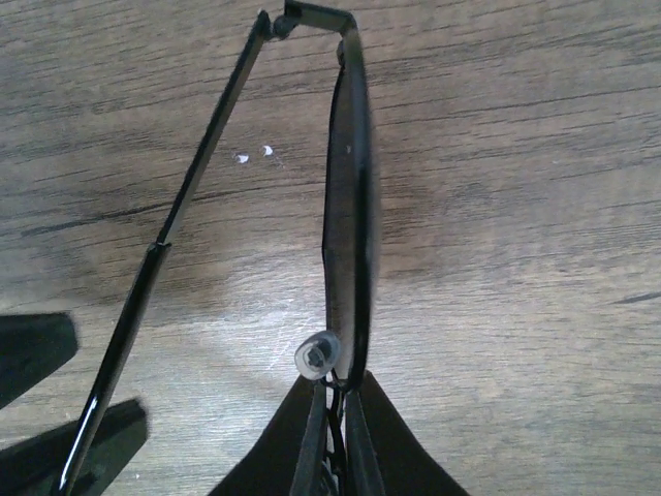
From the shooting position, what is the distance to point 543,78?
105 mm

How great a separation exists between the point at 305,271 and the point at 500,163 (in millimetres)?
65

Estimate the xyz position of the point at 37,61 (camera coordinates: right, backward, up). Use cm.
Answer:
(-8.6, -11.9, 5.5)

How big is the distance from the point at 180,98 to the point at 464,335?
112 mm

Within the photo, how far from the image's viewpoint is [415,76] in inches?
4.27

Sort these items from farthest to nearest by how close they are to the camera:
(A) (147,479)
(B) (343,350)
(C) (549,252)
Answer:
(A) (147,479) > (C) (549,252) > (B) (343,350)

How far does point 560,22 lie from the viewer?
10.1 cm

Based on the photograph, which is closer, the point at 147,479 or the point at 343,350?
the point at 343,350

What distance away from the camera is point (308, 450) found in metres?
0.062

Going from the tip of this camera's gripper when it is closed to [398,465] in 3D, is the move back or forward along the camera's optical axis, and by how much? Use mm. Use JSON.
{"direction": "back", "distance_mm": 41}

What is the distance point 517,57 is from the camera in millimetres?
104

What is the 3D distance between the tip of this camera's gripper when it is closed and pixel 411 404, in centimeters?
5.2

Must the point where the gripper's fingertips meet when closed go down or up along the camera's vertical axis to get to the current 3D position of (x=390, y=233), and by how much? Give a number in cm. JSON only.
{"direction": "up", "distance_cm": 3.9}

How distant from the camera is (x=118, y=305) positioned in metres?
0.138

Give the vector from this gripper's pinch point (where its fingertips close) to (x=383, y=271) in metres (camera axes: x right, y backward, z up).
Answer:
(0.015, -0.029, 0.027)

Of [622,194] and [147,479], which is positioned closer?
[622,194]

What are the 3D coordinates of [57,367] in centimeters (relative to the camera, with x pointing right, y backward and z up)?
(-8.7, -12.7, -3.8)

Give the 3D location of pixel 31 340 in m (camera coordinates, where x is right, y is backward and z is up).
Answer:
(-0.086, -0.115, -0.027)

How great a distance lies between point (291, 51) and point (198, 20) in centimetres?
2.7

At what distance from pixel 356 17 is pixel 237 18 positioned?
0.107 ft

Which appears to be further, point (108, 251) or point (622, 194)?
point (108, 251)

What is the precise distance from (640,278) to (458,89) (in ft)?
0.250

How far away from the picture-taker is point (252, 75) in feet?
0.370

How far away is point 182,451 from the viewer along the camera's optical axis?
152mm

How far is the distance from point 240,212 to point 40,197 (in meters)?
0.067

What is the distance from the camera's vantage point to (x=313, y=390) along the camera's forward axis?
3.14 inches

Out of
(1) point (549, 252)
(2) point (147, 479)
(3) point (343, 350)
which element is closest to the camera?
(3) point (343, 350)
